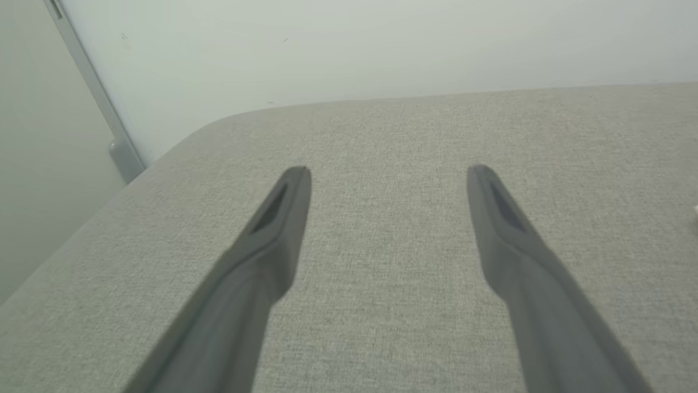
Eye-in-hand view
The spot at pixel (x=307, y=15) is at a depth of sixty-two centimetres.
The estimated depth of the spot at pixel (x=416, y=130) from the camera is thirty-nine centimetres.
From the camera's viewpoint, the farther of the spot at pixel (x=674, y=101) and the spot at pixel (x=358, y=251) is the spot at pixel (x=674, y=101).
